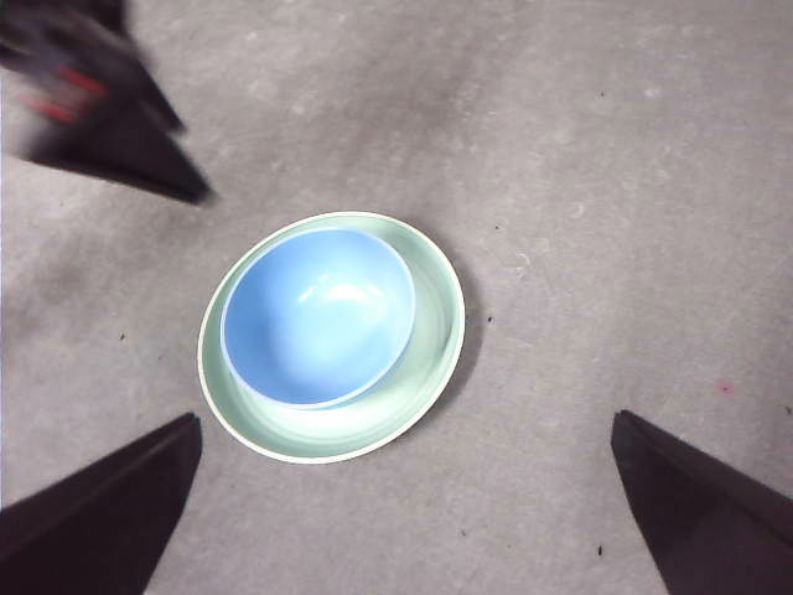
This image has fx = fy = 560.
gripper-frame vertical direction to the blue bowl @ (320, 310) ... down
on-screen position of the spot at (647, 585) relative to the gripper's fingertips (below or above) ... below
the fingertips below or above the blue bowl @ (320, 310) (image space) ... below
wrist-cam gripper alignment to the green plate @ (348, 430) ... left 4 centimeters / down 16 centimeters
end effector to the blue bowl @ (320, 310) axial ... 30 centimeters
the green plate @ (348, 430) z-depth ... 40 centimeters
